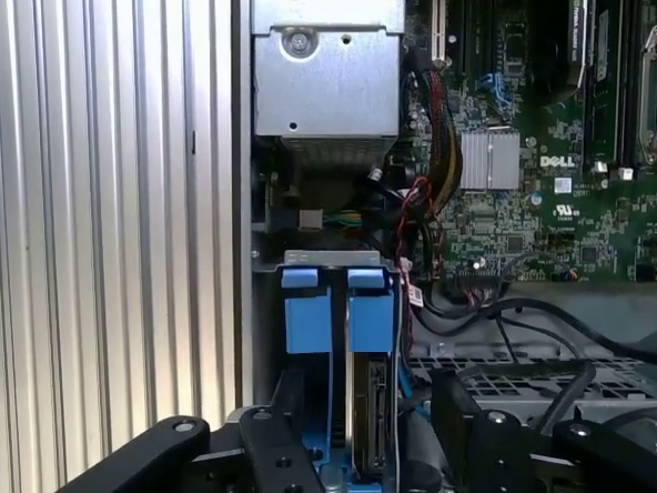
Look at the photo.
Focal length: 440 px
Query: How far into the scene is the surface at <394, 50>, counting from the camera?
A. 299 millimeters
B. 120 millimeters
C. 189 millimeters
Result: C.
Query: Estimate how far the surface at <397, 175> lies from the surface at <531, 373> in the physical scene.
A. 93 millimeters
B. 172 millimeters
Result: B.
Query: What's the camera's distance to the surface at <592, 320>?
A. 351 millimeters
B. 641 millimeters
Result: A.
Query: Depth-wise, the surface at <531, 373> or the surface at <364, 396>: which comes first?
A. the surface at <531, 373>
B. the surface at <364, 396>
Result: B.
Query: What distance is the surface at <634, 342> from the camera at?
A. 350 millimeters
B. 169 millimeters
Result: A.
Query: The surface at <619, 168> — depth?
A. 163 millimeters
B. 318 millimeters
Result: B.
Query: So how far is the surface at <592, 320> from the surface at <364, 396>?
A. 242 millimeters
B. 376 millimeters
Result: A.
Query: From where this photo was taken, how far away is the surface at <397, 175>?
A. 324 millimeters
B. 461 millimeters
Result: A.
